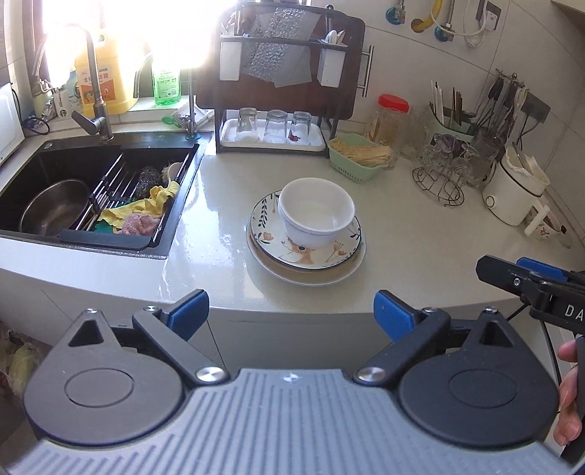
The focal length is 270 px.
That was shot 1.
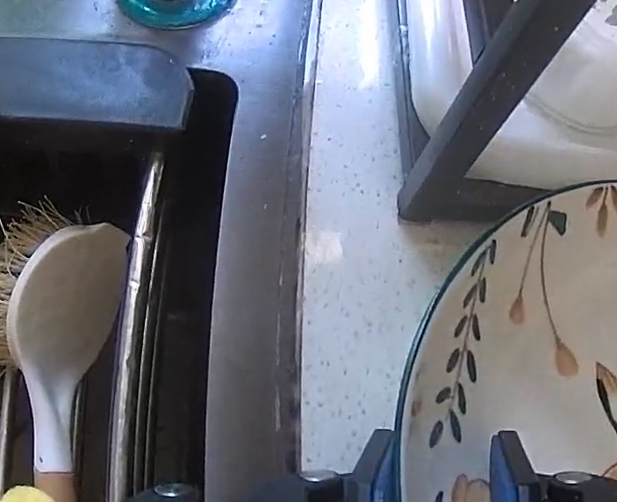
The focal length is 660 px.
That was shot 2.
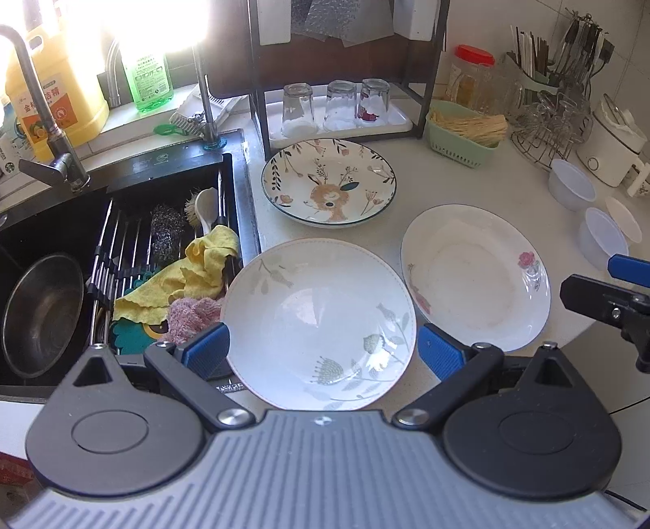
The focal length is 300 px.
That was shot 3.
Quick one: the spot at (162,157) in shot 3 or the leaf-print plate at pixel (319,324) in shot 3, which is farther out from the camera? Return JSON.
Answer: {"answer": "spot at (162,157) in shot 3"}
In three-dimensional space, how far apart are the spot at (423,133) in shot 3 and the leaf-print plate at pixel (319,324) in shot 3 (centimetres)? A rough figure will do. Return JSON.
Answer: {"answer_cm": 43}
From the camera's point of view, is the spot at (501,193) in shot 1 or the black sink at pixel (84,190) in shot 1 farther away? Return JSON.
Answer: {"answer": "black sink at pixel (84,190) in shot 1"}
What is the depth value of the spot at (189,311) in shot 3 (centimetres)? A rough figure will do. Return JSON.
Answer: {"answer_cm": 33}
